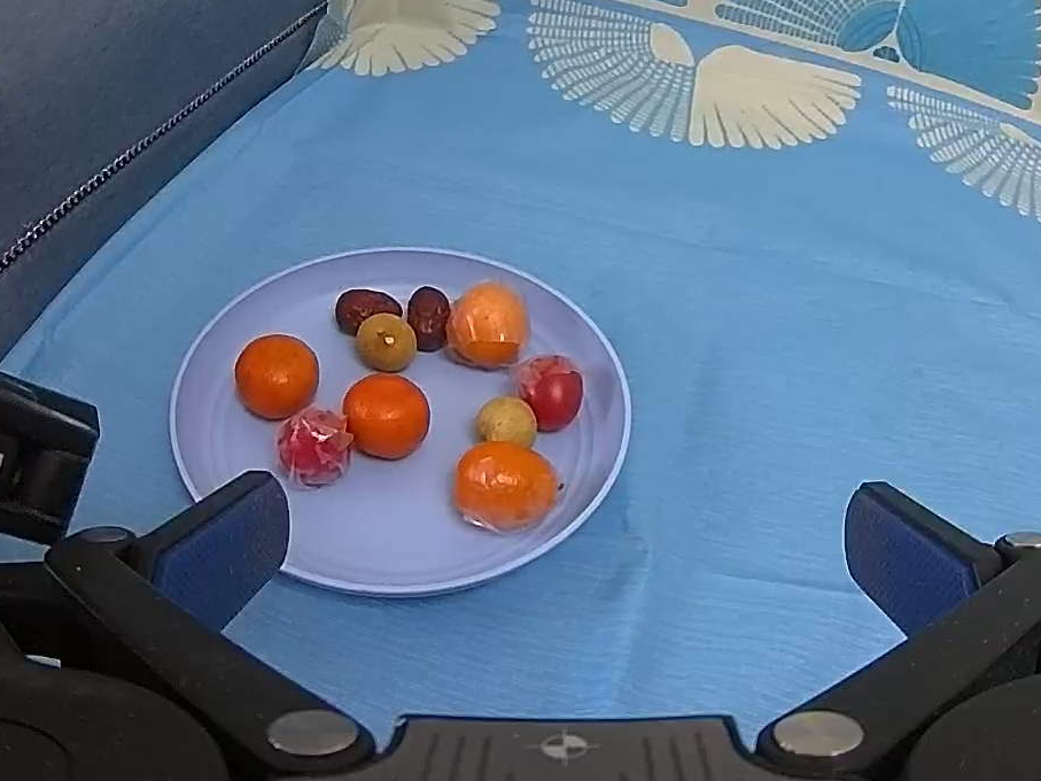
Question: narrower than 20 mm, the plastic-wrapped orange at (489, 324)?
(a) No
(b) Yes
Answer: (a)

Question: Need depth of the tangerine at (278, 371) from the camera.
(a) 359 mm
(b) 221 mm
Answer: (a)

